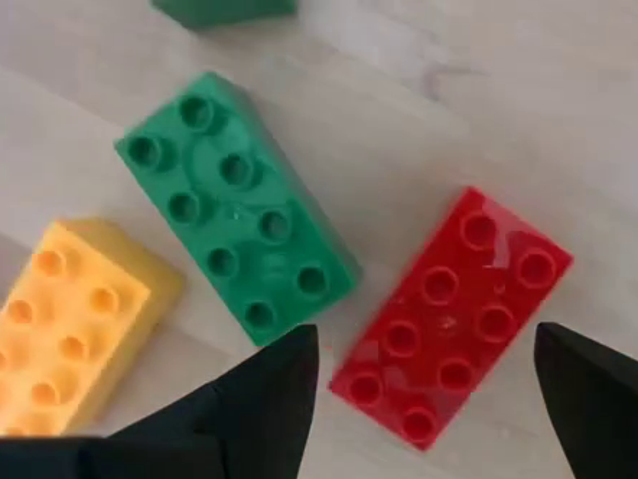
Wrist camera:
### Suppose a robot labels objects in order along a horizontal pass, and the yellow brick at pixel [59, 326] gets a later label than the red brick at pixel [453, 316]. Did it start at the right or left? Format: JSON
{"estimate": "right"}

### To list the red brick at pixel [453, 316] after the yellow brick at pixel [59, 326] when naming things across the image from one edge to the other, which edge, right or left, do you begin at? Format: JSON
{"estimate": "left"}

